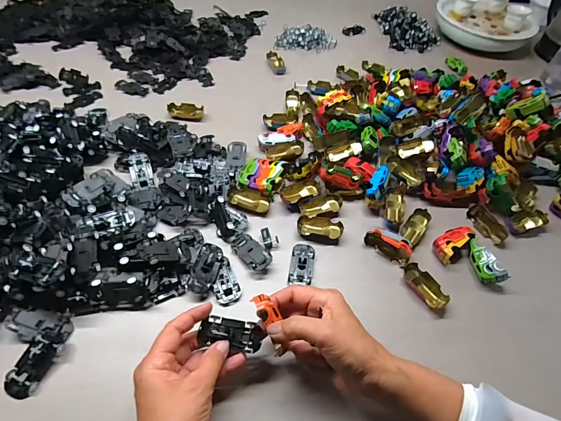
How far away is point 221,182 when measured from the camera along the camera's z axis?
510mm

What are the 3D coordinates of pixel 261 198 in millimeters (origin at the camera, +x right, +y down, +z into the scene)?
(-27, -18, 506)

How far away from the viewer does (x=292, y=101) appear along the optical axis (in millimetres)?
668

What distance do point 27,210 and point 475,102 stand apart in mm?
698

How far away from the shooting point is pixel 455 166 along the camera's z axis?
0.544 m

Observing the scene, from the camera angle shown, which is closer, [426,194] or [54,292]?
[54,292]

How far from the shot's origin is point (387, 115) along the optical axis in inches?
23.84

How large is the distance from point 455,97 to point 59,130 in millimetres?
676

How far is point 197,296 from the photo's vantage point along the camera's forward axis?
0.422m

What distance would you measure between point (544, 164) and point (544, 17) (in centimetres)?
60.5

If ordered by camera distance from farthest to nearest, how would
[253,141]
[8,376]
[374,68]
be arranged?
[374,68]
[253,141]
[8,376]

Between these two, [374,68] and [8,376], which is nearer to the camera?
[8,376]

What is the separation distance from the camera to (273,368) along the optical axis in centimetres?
37.1

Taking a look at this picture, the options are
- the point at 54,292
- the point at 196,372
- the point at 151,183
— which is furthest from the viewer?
the point at 151,183

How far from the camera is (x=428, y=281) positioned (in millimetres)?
433

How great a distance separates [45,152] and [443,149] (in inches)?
24.23

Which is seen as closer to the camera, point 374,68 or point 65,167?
point 65,167

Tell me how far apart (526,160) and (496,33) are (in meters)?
0.480

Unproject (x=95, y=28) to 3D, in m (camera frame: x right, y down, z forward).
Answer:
(-0.404, -0.399, 0.754)

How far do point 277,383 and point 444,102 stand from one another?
0.572 m

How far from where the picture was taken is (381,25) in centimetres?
88.0

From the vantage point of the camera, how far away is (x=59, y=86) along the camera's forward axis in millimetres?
656

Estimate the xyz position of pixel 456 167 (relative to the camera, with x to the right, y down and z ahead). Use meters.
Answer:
(0.293, -0.072, 0.543)
